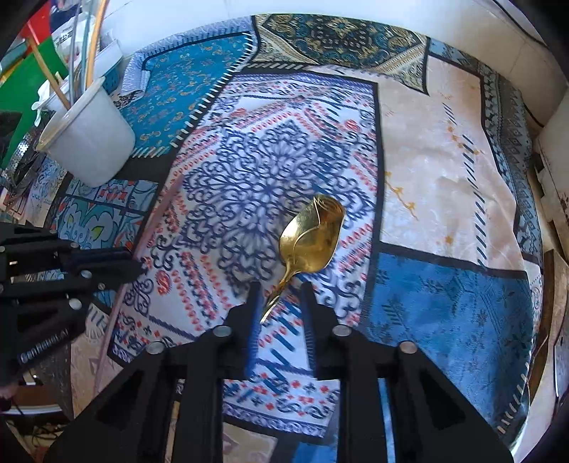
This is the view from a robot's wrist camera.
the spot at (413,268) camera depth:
12.4 centimeters.
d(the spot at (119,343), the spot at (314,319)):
15.1 centimeters.
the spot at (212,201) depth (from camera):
15.4 centimeters.
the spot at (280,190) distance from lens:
15.2 centimeters.
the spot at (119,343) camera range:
12.2 centimeters.
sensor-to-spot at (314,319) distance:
8.7 centimeters.
